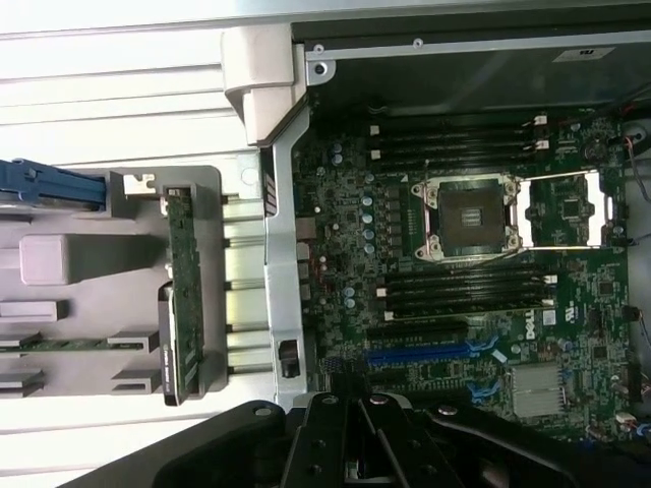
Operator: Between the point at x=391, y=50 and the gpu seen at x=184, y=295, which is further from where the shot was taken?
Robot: The gpu seen at x=184, y=295
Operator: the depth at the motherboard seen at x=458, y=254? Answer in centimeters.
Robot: 35.1cm
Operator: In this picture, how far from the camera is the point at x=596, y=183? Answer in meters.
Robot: 0.304m
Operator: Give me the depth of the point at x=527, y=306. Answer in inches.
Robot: 13.8in
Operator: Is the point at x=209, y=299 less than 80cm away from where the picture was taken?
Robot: Yes
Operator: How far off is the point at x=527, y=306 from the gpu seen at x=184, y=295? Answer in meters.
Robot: 0.289m
